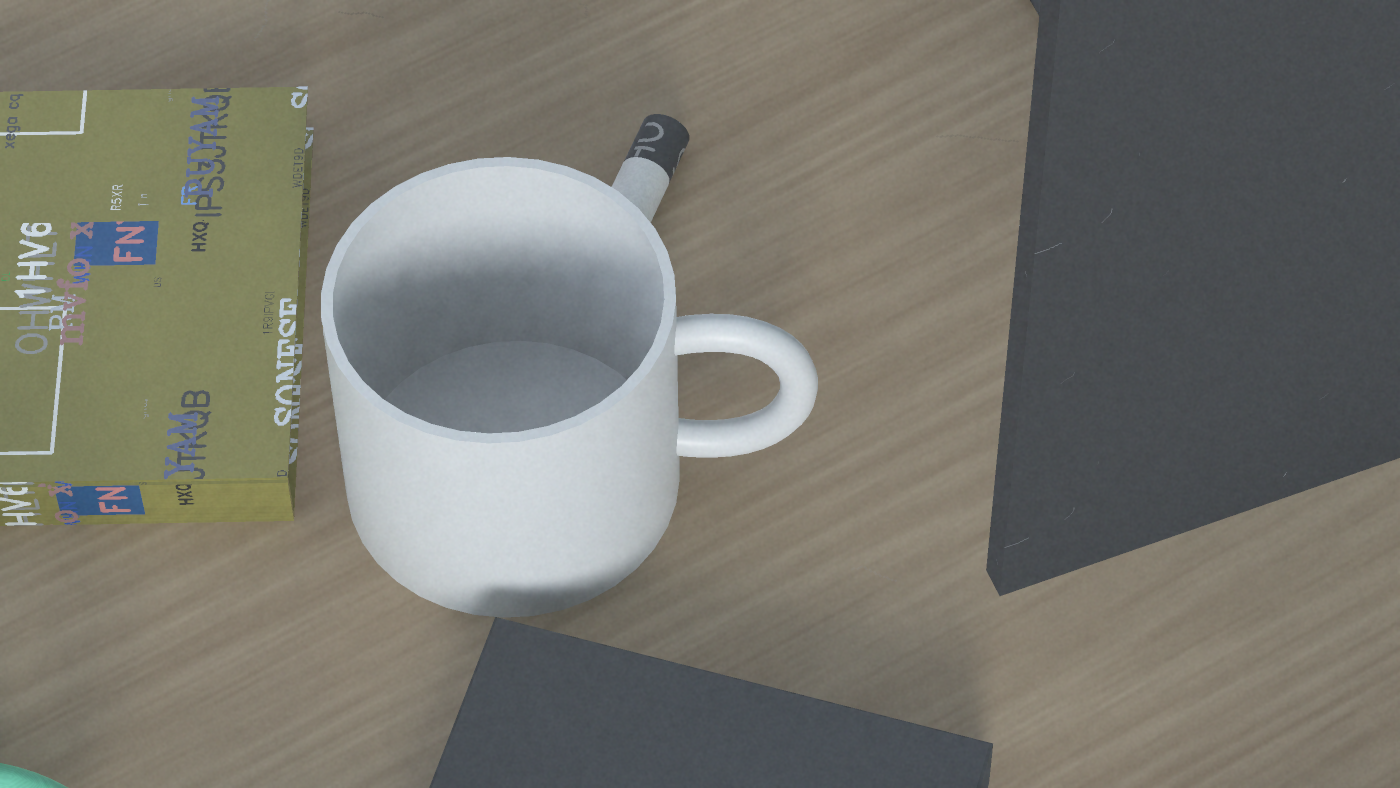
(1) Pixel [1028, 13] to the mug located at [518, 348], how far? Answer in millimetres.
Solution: 192
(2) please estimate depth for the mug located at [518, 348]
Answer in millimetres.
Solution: 1104
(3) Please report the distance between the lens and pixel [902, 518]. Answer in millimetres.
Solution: 1076
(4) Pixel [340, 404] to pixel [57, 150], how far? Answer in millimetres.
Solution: 153
